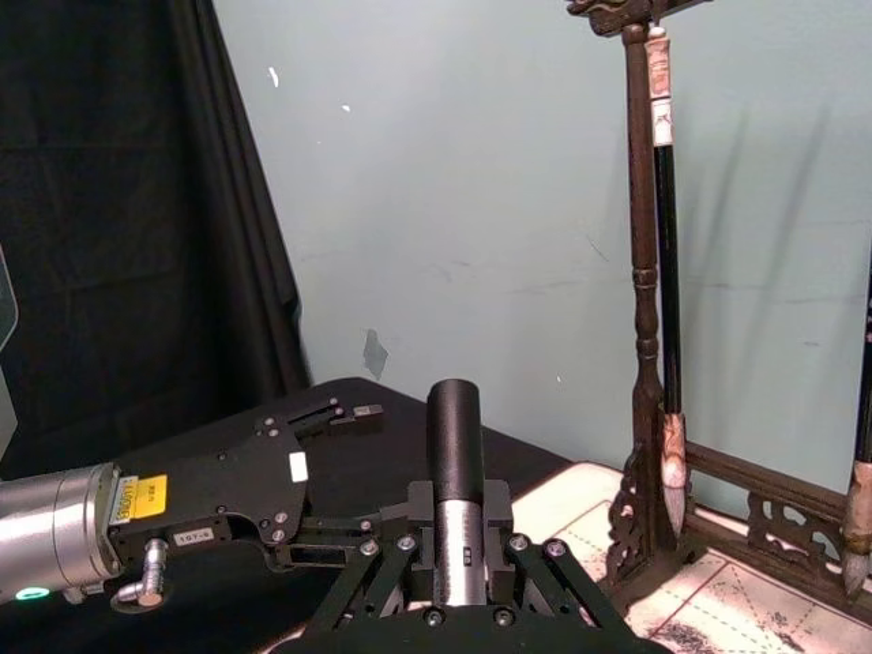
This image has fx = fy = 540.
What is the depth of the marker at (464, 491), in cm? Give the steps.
True span ≈ 1.4 cm
Opposite edges: (435, 493), (483, 491)
Span in pixels = √((483 − 435)² + (493 − 491)²) = 48 px
Depth = focal length × true span / span in pixels = 540 × 1.4 / 48 = 15.8 cm
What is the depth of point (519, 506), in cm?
44.2
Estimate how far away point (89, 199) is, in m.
0.771
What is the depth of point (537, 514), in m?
0.428
